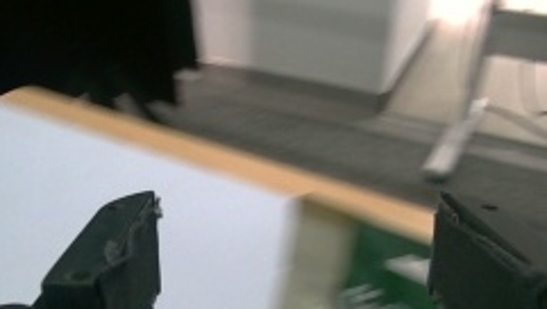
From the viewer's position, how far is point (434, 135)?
1659mm

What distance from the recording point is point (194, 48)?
1956 mm

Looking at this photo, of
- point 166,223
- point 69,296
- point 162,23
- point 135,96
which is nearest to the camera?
point 69,296

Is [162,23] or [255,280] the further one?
[162,23]

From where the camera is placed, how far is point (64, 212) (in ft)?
1.427

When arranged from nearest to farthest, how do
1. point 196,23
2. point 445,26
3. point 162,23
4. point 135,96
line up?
point 162,23 → point 135,96 → point 196,23 → point 445,26

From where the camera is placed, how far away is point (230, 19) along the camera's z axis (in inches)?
73.24

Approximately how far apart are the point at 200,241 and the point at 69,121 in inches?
10.99

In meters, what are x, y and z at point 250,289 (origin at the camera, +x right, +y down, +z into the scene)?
(-0.017, 0.101, 0.361)

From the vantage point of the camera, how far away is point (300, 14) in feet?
5.629

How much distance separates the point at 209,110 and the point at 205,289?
4.821 ft

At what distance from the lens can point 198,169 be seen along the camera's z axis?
0.488 m

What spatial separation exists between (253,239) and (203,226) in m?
0.047

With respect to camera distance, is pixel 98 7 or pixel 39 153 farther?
pixel 98 7

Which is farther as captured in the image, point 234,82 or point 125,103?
point 234,82

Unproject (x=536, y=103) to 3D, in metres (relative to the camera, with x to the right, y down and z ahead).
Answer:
(0.936, -0.178, 1.814)

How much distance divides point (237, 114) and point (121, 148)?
125.6cm

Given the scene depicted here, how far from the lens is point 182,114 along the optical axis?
5.805 feet

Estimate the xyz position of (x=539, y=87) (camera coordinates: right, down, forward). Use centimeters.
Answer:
(99.4, -24.7, 191.3)

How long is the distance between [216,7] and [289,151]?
25.62 inches

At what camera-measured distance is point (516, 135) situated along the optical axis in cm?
165.5

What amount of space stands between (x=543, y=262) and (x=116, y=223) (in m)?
0.067

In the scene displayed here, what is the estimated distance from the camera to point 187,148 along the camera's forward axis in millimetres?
537
